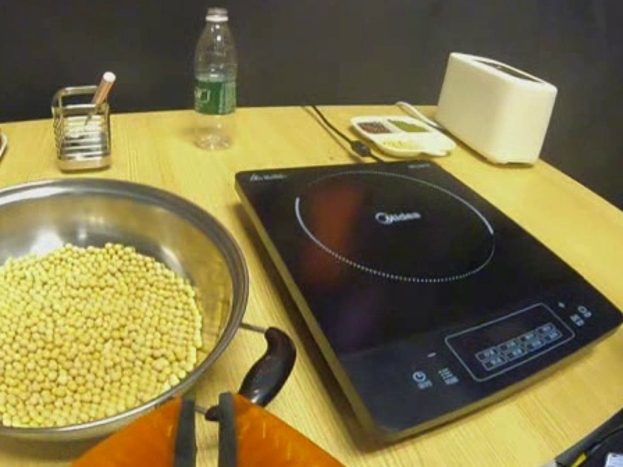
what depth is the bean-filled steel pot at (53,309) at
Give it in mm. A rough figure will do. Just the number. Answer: 287
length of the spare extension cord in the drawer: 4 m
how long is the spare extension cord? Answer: the spare extension cord is 4 m long.
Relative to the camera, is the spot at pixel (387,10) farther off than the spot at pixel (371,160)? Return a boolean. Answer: True
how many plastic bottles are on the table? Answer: there's one plastic bottle.
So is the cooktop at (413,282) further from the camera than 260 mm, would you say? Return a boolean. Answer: True
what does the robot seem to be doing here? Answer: handling a pan by its handle
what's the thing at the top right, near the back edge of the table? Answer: it's a white toaster.
